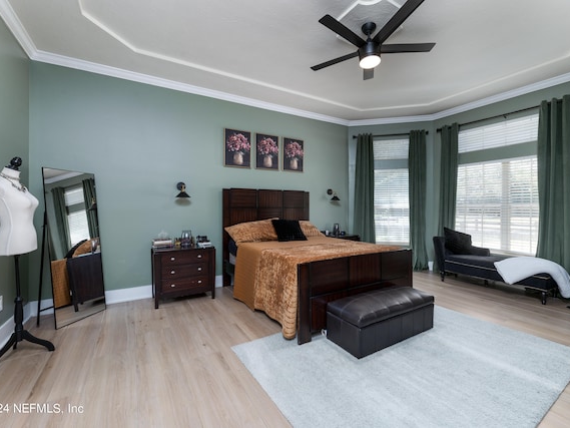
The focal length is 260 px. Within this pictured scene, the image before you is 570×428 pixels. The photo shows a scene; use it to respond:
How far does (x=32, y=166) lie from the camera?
313cm

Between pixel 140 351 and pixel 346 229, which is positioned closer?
pixel 140 351

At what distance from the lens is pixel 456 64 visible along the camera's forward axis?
10.9ft

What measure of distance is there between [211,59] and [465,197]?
476 cm

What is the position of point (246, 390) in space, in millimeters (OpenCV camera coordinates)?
(-256, 1212, 1792)

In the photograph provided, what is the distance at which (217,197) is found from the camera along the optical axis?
4.18m

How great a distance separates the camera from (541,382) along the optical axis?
5.88ft

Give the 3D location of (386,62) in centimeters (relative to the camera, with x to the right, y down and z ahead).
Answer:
(130, -193, 327)

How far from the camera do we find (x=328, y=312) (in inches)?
95.1

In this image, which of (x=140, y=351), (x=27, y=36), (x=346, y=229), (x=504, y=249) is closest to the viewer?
(x=140, y=351)

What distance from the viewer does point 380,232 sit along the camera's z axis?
542cm

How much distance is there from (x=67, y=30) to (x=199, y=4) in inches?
59.4

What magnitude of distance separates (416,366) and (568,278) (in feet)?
9.85

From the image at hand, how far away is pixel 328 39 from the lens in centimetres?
282

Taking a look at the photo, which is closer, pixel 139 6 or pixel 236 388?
pixel 236 388

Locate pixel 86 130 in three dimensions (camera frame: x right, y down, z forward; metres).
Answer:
(-2.49, -1.05, 3.36)

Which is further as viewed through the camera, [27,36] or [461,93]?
[461,93]

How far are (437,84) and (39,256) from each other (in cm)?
580

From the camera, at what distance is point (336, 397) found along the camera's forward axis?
1.70 metres

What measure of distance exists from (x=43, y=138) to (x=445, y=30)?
4.66m

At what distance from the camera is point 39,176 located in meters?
3.16

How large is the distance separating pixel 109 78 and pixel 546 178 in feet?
20.3

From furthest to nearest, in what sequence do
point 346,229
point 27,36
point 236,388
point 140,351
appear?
1. point 346,229
2. point 27,36
3. point 140,351
4. point 236,388
